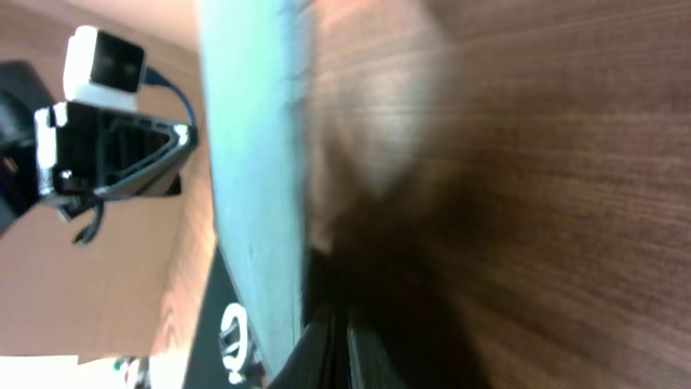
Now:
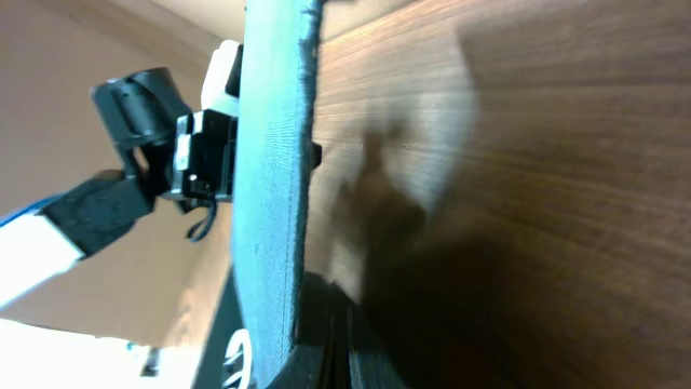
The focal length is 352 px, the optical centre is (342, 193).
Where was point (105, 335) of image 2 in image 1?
[82, 355]
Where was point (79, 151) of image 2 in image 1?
hidden
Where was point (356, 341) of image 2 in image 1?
on the gripper
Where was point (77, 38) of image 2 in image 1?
out of view
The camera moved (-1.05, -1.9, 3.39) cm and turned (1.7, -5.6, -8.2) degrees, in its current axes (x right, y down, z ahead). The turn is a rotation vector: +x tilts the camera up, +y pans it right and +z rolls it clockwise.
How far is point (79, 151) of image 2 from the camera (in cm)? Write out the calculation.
Match in image 1: hidden, so can't triangulate
Estimated depth ≈ 74.1 cm
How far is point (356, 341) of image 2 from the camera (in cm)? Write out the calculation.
Match in image 1: it moves with the camera, so can't triangulate
Estimated depth ≈ 7.1 cm
